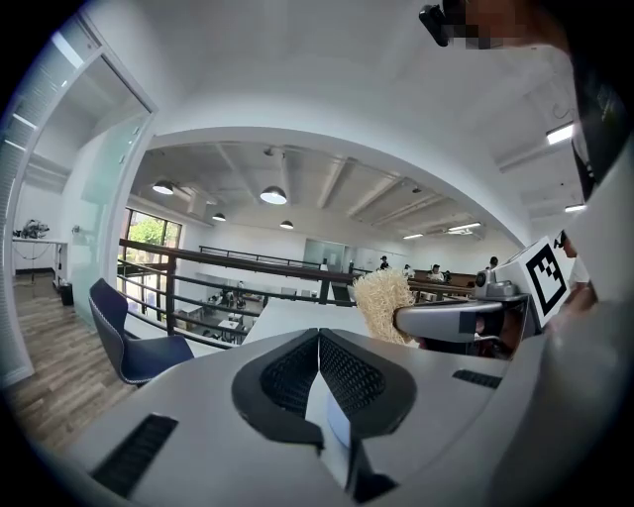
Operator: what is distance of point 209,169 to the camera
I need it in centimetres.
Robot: I'd say 381.0 cm.
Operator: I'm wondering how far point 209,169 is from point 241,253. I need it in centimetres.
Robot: Roughly 357.5 cm.
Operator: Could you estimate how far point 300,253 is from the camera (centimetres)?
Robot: It's roughly 651.0 cm from the lens.
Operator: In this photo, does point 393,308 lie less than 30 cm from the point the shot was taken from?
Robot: Yes
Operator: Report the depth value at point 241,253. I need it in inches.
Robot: About 244.9 in.
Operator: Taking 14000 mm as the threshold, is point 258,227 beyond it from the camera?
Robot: No
